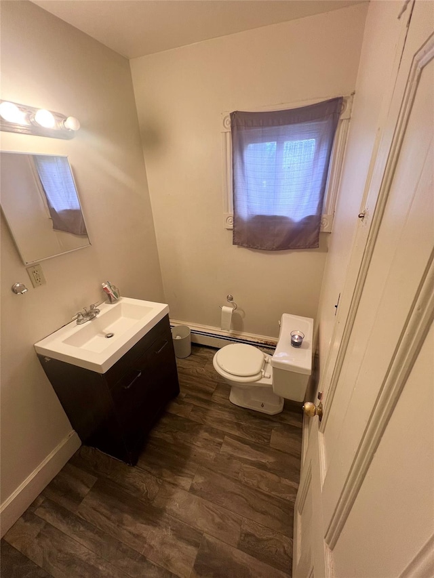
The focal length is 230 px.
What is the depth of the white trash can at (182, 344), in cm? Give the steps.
Opposite edges: (180, 324), (184, 358)
True size ≈ 34.3 cm
Size in the image = √((184 − 180)² + (358 − 324)²) = 34 px
Distance = focal length × true size / size in the image = 230 × 34.3 / 34 = 232.0 cm
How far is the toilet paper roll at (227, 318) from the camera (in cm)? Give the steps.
Opposite edges: (227, 306), (224, 331)
True size ≈ 23.5 cm
Size in the image = √((227 − 224)² + (331 − 306)²) = 25 px
Distance = focal length × true size / size in the image = 230 × 23.5 / 25 = 216.2 cm
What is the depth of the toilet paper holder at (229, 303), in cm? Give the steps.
Opposite edges: (219, 305), (237, 305)
True size ≈ 16.7 cm
Size in the image = 237 − 219 = 18 px
Distance = focal length × true size / size in the image = 230 × 16.7 / 18 = 213.4 cm
